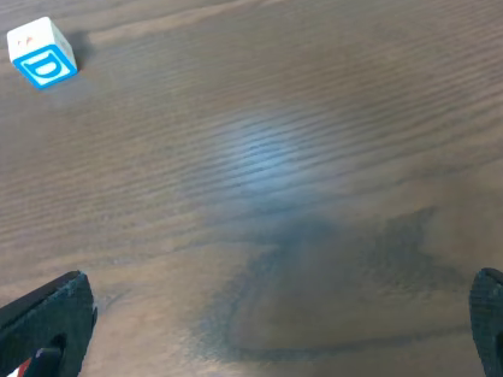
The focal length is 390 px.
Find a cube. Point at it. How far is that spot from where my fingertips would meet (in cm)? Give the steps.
Where the fingertips would meet: pixel (274, 302), depth ≈ 9.5 cm
Cube: pixel (42, 58), depth ≈ 25.4 cm
Forward = object depth − fingertip depth = 25.4 − 9.5 = 15.9 cm
Right of the fingertips ≈ -15.3 cm
Down from the fingertips ≈ -10.1 cm
Distance = √(forward² + right² + down²) = √(15.9² + (-15.3)² + (-10.1)²) = 24.3 cm
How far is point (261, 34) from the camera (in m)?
0.270
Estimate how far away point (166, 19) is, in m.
0.291
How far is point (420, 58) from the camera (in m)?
0.241
